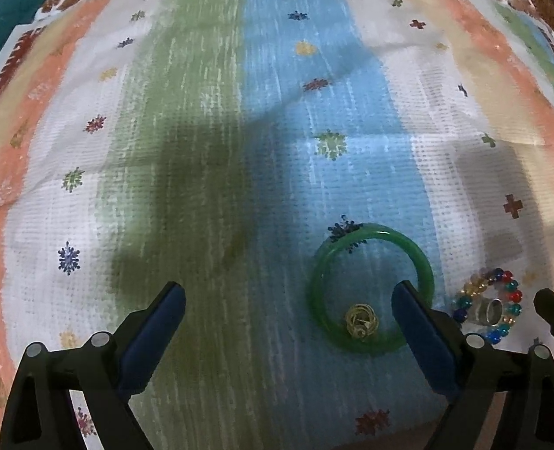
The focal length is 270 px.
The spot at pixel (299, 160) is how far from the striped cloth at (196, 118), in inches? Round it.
3 inches.
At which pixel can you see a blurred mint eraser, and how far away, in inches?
I can't see the blurred mint eraser here.
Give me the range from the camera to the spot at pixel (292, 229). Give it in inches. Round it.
6 inches.
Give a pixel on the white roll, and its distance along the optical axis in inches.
I can't find the white roll in this picture.
